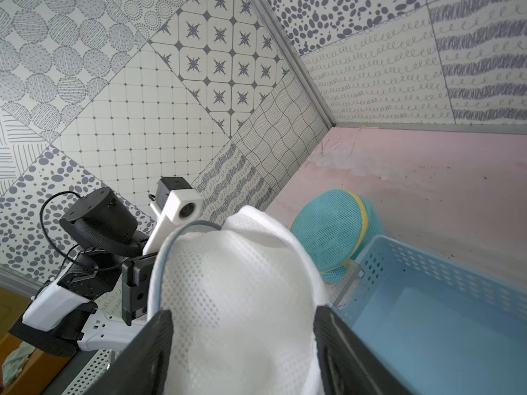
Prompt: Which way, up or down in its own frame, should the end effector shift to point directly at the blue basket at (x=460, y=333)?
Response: It's down.

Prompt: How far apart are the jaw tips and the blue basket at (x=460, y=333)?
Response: It measures 41.4 cm.

